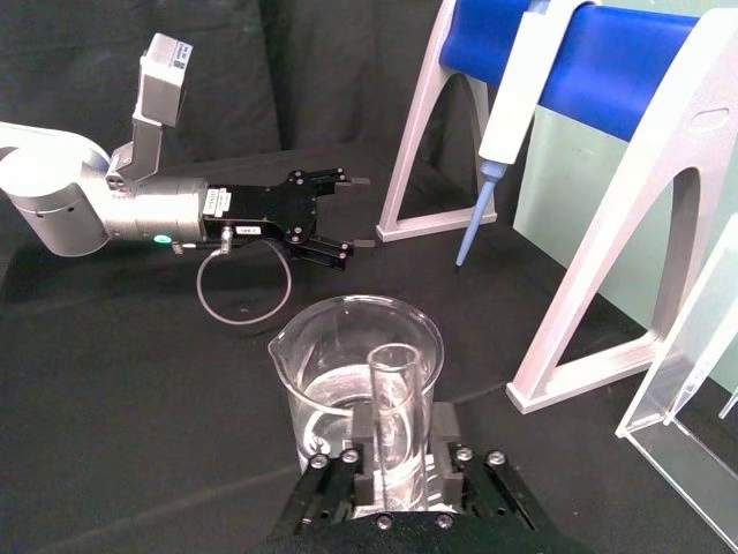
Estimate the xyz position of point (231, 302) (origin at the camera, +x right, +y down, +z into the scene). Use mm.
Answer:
(-142, 26, 471)

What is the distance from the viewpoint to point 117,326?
44.3 cm

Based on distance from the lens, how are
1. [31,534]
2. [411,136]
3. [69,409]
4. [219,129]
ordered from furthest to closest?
[219,129], [411,136], [69,409], [31,534]

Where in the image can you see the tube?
[394, 406]

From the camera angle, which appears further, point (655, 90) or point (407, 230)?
point (407, 230)

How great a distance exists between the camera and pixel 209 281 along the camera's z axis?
1.640 feet

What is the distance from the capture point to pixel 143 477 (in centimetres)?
31.8

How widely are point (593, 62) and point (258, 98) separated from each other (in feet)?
1.905

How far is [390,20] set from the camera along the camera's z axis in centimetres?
74.6

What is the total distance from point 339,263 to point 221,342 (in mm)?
137

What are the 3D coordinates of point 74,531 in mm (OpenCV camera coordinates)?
(-189, 163, 289)

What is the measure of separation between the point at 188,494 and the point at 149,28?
63.7 cm

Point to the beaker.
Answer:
(359,361)

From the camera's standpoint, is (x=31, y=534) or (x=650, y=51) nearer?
(x=650, y=51)

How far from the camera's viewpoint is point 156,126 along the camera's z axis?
30.4 centimetres

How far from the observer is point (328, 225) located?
60.1cm

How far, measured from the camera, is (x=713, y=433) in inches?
13.55

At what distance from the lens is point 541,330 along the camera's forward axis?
0.339 m

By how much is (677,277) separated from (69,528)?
1.515 ft
